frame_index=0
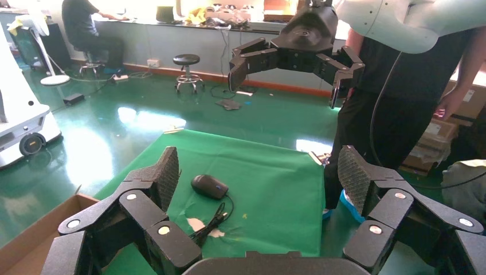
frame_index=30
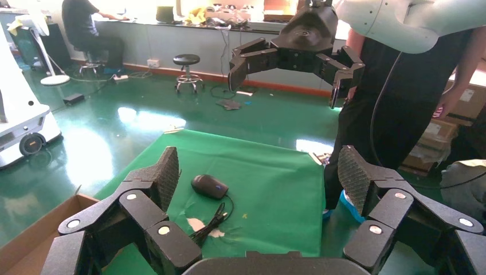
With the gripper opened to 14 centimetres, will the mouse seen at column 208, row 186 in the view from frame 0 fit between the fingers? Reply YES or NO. YES.
